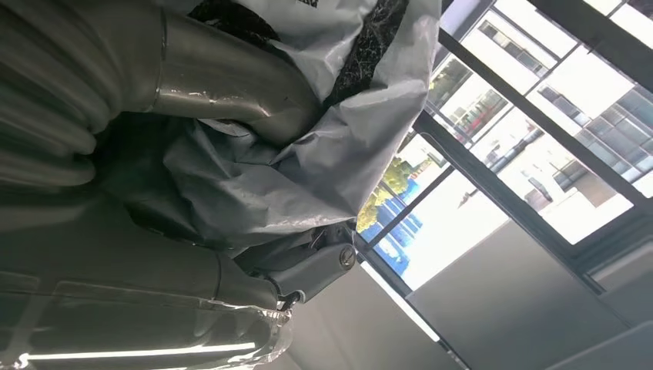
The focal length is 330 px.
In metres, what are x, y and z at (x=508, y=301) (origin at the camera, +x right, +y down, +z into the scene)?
(1.549, 0.950, 2.782)

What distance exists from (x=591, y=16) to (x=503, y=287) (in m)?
2.063

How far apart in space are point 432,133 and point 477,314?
1652 mm

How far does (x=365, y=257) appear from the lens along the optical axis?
3.525 metres

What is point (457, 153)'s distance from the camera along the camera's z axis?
2.731 m

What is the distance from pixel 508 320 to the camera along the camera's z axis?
279.8 centimetres

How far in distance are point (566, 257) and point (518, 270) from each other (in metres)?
0.353

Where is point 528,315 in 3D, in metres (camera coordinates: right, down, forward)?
(1.678, 1.041, 2.711)

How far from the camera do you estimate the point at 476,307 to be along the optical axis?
2925mm

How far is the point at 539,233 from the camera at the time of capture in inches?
101.58

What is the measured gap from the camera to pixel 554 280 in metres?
2.598

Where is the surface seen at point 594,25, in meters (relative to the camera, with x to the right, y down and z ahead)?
(1.719, -1.052, 2.101)

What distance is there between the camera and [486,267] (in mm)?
2839

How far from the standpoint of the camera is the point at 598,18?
6.844 ft

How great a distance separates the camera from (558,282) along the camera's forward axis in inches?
101.73

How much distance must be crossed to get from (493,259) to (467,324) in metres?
0.675
